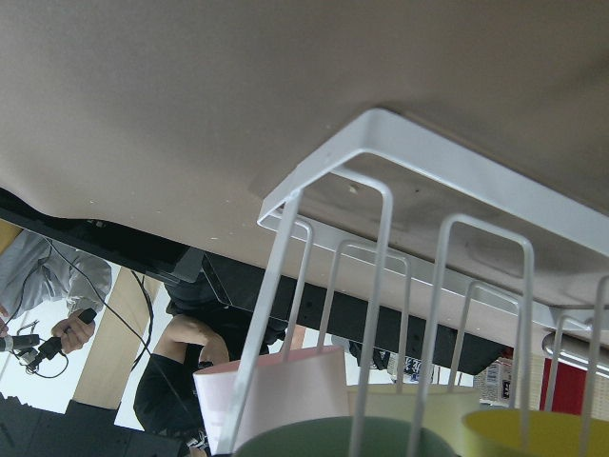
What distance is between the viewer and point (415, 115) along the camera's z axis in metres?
0.132

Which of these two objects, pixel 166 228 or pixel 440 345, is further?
pixel 440 345

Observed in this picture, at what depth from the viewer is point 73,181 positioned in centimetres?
32.0

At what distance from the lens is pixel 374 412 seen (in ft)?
0.781

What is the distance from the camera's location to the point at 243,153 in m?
0.193

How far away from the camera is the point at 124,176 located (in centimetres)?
27.6

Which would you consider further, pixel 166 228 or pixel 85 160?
pixel 166 228

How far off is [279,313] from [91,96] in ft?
1.121

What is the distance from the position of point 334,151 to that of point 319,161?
0.013 m

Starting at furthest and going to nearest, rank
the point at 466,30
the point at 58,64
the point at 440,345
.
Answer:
the point at 440,345, the point at 58,64, the point at 466,30

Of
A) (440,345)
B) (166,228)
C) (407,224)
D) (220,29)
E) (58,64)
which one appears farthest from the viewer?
(440,345)

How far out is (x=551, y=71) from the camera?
10.1 centimetres

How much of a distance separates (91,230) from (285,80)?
0.408m

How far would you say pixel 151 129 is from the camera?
0.638ft

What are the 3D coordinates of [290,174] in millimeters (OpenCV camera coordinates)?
(-6, -25, 200)

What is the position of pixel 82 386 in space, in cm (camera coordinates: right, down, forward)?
(-47.1, 32.8, 93.5)

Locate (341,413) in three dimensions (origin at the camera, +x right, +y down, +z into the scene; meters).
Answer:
(0.017, 0.087, 0.212)

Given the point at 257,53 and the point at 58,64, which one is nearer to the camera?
the point at 257,53

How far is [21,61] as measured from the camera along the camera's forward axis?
0.539 feet

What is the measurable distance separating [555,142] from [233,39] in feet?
0.312

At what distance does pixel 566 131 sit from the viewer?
0.120 metres

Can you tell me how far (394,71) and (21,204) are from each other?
0.457 meters
